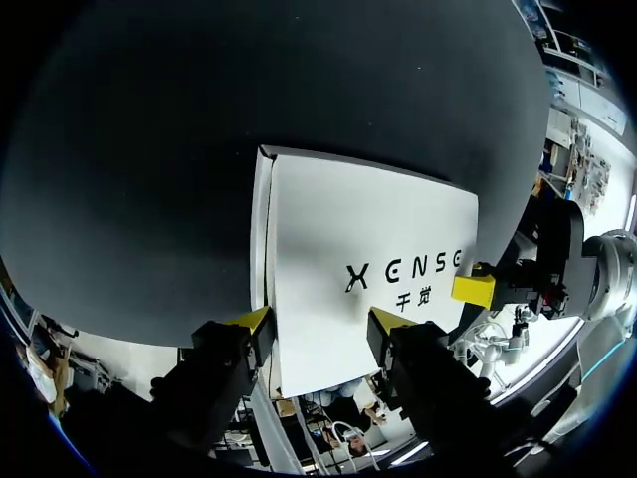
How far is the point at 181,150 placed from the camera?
0.100 meters

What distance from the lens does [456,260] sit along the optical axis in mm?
159

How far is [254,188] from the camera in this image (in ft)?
0.408

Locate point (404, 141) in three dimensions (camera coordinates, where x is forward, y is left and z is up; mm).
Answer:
(151, -69, 75)

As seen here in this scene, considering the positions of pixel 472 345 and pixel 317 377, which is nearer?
pixel 317 377

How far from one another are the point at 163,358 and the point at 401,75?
222.2cm

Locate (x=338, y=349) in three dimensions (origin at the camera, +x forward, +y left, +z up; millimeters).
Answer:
(121, -12, -74)

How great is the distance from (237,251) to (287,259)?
7.3cm

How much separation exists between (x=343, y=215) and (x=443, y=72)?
0.171 metres

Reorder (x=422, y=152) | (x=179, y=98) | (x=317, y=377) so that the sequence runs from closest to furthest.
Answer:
(x=179, y=98)
(x=317, y=377)
(x=422, y=152)

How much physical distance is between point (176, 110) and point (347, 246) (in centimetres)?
12.8

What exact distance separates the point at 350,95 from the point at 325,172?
7.1 cm

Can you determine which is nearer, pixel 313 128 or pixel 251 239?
pixel 313 128

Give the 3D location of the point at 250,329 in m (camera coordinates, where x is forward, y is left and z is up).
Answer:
(0.085, 0.032, -0.043)

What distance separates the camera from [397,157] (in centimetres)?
15.7

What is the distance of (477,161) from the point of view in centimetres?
19.7

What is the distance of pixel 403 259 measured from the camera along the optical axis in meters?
0.127

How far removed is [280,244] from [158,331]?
0.204m

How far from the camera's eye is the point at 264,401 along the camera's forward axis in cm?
65.3

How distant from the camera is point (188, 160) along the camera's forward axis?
0.105 meters

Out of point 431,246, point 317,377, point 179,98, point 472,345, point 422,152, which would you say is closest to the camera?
point 179,98

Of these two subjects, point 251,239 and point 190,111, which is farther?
point 251,239

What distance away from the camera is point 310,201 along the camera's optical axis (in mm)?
95
